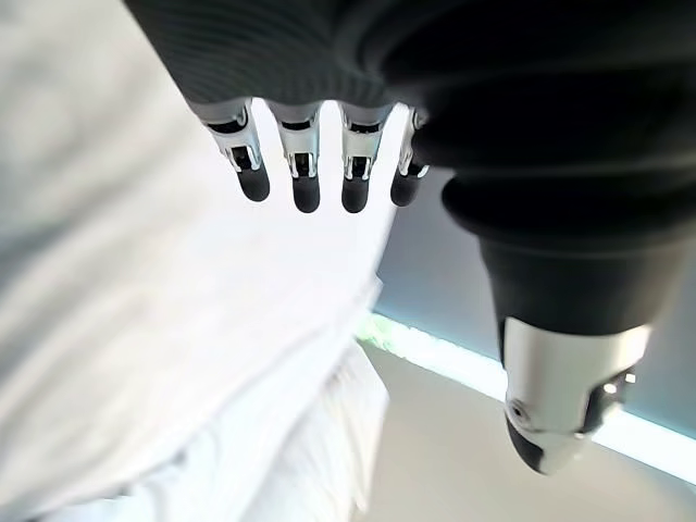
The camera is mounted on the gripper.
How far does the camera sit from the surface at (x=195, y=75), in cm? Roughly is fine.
8 cm
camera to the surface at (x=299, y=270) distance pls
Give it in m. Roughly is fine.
0.49 m
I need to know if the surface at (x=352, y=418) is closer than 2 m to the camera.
Yes
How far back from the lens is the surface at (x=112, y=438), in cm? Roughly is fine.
33 cm
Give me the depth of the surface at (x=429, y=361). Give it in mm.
1556 mm
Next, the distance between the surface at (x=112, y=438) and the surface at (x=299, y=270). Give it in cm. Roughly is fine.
28 cm
